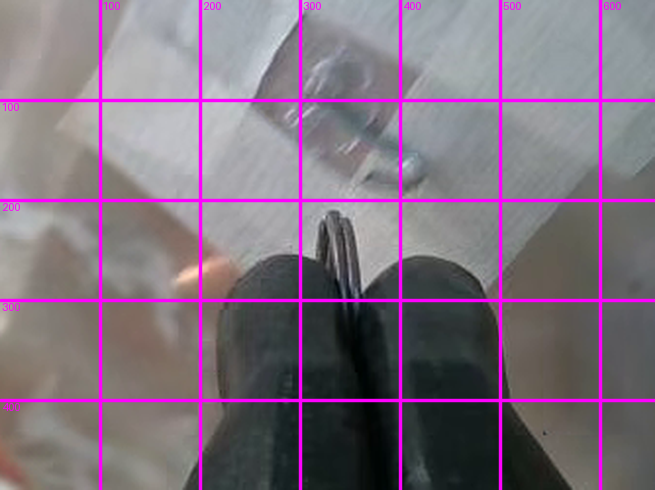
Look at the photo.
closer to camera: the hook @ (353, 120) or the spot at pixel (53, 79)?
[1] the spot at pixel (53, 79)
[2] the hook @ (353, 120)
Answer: [2] the hook @ (353, 120)
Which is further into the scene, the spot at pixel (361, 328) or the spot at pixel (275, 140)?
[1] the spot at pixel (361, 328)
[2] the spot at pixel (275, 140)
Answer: [2] the spot at pixel (275, 140)
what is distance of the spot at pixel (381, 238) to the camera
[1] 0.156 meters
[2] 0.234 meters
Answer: [1] 0.156 meters
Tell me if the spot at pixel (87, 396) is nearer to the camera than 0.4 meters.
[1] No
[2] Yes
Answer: [2] Yes
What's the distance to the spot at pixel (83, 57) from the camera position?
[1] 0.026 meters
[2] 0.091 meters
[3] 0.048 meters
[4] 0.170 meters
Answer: [4] 0.170 meters
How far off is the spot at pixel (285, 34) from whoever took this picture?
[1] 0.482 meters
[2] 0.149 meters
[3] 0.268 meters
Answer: [2] 0.149 meters
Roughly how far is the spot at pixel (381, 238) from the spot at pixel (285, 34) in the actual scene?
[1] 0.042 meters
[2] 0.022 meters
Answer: [1] 0.042 meters
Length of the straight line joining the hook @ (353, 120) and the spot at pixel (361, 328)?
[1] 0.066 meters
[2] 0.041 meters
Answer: [1] 0.066 meters
